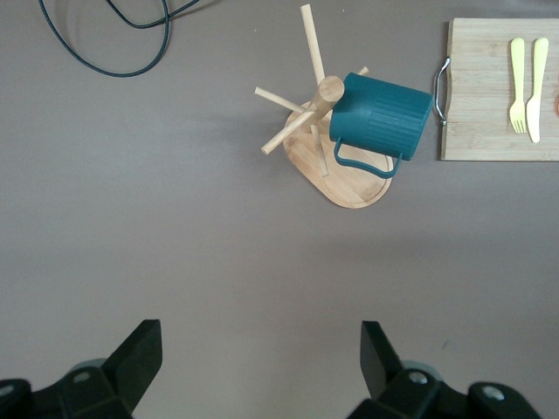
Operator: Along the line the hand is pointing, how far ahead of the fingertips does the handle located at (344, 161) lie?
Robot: 226 millimetres.
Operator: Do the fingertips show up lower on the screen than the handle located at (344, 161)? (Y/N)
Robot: Y.
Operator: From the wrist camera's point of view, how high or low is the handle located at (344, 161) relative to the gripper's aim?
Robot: Up: 101 millimetres.
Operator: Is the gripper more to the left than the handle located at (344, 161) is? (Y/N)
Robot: Y.
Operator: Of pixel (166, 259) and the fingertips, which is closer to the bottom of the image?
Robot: The fingertips.
